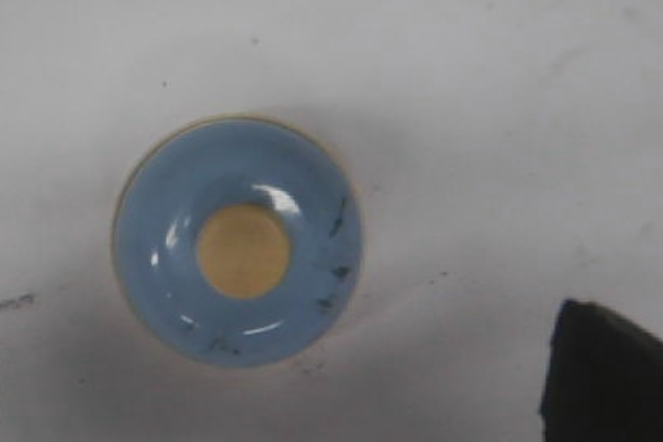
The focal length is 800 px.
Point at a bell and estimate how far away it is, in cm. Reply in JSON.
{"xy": [241, 240], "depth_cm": 16.8}
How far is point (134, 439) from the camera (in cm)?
20.1
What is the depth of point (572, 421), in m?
0.097
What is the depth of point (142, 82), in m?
0.207
